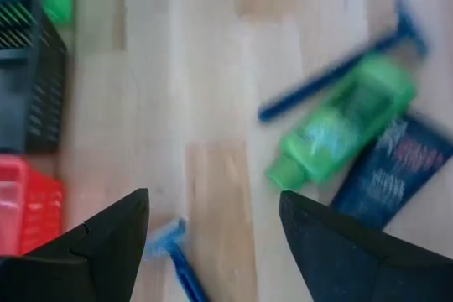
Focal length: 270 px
<question>Turn the image a quarter turn anticlockwise: which of the dark blue Shave Butter tube or the green bottle located at column 371, row 96 is then nearer the right-hand edge?</question>
<answer>the dark blue Shave Butter tube</answer>
<question>If the dark blue Shave Butter tube slid a bit leftward in the camera's view, would the room between it and the gripper become smaller or larger?</question>
<answer>smaller</answer>
<question>With a gradient filter shading the lower part of the frame, which of the dark blue Shave Butter tube or the green bottle located at column 371, row 96 receives heavier shading?</question>
<answer>the dark blue Shave Butter tube</answer>
